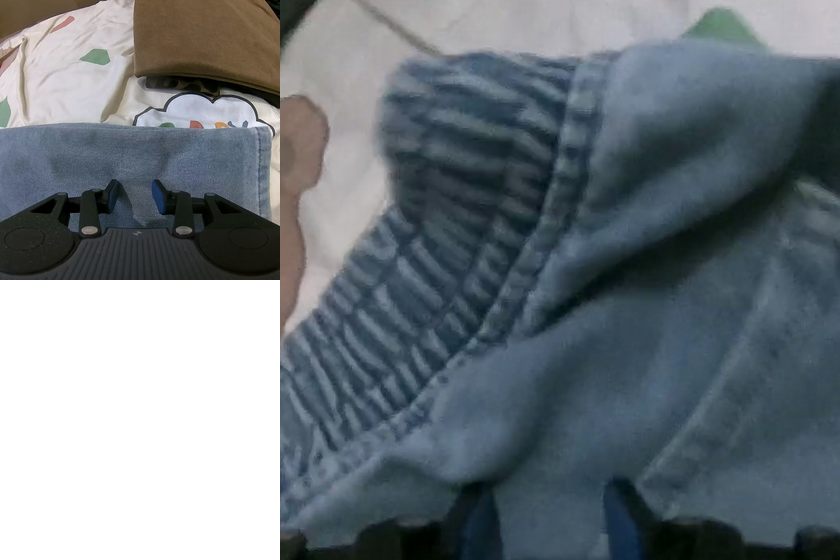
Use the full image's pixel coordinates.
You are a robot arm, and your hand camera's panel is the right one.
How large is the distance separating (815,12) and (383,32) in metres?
0.197

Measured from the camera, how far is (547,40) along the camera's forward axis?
22.8 centimetres

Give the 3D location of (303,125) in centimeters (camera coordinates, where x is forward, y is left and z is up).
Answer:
(26.0, 12.3, 7.7)

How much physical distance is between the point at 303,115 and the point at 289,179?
0.037 metres

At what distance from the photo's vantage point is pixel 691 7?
212 millimetres

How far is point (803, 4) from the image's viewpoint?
20.2cm

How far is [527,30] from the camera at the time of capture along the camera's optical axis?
0.234 metres

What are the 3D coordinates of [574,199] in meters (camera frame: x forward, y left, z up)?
(0.146, -0.004, 0.020)

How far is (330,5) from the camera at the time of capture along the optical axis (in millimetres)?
289

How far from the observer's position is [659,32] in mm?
213

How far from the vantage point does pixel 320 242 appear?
232mm

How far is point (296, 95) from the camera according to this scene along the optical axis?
0.270 meters
